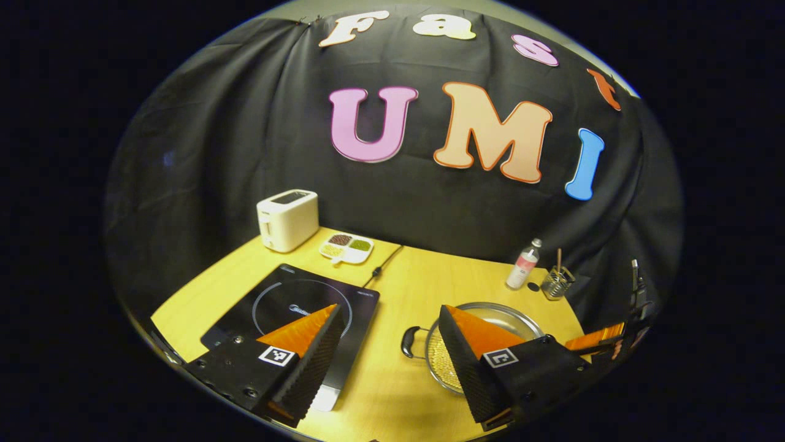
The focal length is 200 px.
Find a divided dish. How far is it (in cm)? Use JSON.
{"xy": [346, 247], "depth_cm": 61.9}
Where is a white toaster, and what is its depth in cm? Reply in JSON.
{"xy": [287, 218], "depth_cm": 51.8}
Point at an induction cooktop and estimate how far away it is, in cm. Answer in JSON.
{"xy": [294, 303], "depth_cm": 31.9}
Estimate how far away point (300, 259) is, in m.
0.538
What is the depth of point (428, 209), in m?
0.622
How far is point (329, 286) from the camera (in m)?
0.387
